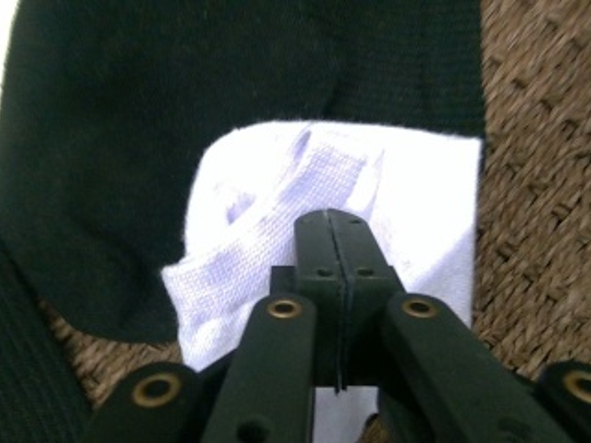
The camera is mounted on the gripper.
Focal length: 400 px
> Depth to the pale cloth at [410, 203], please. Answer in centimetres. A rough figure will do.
about 10 cm
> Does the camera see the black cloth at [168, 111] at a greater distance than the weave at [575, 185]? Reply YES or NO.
NO
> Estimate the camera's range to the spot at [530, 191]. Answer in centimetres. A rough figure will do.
about 14 cm
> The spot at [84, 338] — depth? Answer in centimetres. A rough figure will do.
about 12 cm
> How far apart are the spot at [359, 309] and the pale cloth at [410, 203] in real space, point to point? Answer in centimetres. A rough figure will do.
about 3 cm
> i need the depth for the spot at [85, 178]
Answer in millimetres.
about 111 mm
